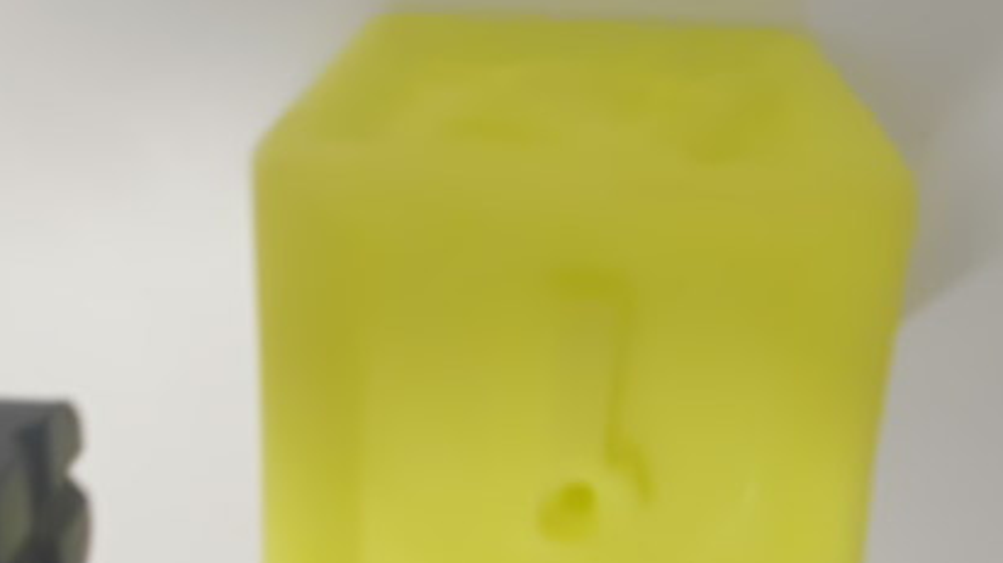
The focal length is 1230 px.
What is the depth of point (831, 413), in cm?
10.5
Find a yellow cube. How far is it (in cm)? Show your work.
Location: (585, 264)
Edges: (264, 355), (887, 355)
Span in pixels = 887 - 264 = 623 px
Actual span ≈ 5.3 cm
Depth = focal length · actual span / span in pixels = 1230 · 5.3 / 623 = 10.5 cm
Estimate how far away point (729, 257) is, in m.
0.101
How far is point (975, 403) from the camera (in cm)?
16.4
